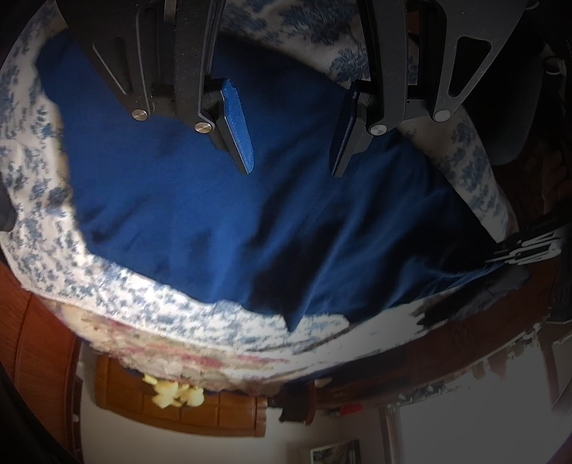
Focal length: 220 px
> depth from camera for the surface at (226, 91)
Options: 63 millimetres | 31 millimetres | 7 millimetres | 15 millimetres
63 millimetres
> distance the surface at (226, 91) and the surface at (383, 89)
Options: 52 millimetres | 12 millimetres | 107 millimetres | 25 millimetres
52 millimetres
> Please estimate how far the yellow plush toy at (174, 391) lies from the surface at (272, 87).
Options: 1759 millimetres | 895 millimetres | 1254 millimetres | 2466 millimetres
1759 millimetres
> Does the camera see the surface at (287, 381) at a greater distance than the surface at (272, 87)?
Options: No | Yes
Yes
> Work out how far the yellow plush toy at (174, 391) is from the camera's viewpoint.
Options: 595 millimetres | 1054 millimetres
1054 millimetres
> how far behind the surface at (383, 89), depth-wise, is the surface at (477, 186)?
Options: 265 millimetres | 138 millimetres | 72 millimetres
138 millimetres
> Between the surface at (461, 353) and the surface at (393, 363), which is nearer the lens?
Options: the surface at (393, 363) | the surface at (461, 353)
the surface at (461, 353)
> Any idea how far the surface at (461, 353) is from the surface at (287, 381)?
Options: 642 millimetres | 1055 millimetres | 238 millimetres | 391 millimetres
1055 millimetres
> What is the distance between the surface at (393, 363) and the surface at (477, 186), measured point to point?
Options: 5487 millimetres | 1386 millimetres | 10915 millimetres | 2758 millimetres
1386 millimetres
